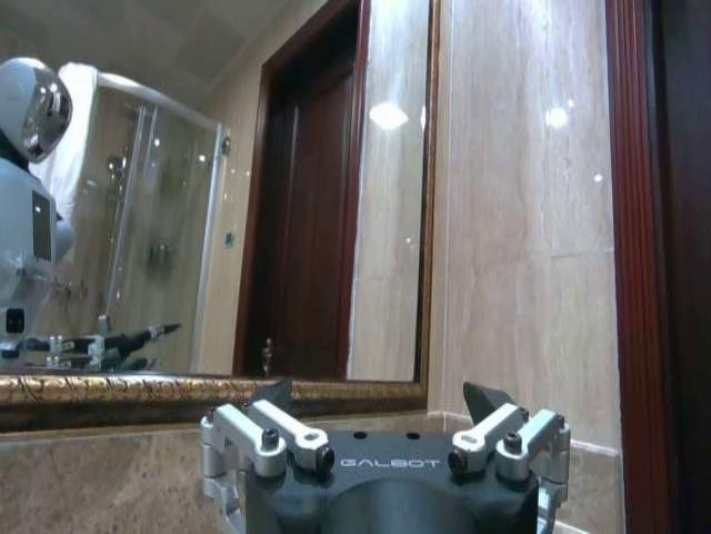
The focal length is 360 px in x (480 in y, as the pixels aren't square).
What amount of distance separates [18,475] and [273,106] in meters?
1.557

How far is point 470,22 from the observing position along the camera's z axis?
983 millimetres

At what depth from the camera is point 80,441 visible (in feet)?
1.253

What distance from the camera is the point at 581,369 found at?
68.9cm

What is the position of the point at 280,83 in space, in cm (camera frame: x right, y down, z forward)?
(-38.3, -65.5, 170.3)

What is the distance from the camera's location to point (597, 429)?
65.4cm

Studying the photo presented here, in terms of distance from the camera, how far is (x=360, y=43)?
129.1 cm

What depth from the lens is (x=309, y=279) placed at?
56.07 inches

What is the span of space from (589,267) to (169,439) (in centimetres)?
75.4

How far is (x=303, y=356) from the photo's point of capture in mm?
1360

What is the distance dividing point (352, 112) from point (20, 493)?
3.748 feet

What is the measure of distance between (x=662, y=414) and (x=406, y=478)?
2.210 ft

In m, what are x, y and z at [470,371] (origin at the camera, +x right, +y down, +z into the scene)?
(0.257, 0.180, 0.849)

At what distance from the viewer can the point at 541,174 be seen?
798 millimetres

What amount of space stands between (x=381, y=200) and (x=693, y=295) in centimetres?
74.6

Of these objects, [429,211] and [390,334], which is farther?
[390,334]

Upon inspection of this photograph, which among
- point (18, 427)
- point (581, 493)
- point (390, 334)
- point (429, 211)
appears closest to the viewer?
point (18, 427)

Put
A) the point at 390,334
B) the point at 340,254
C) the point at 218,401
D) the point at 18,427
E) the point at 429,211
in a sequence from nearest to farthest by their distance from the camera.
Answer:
the point at 18,427 < the point at 218,401 < the point at 429,211 < the point at 390,334 < the point at 340,254

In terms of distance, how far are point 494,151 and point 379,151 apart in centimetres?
39.4

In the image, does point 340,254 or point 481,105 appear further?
point 340,254

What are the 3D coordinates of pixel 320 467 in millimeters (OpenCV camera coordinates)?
(-13, 47, 113)

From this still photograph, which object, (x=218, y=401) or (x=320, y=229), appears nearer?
(x=218, y=401)

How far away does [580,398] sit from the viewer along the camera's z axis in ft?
2.241
